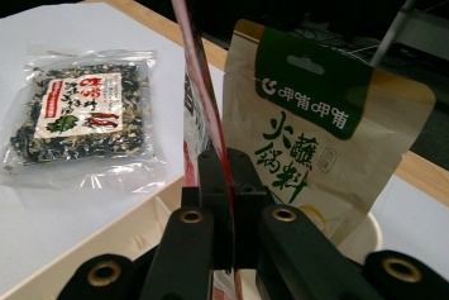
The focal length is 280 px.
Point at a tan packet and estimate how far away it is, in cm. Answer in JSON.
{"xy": [315, 120], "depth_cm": 16.7}
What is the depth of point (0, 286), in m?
0.230
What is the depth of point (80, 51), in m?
0.447
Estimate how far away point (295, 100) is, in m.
0.172
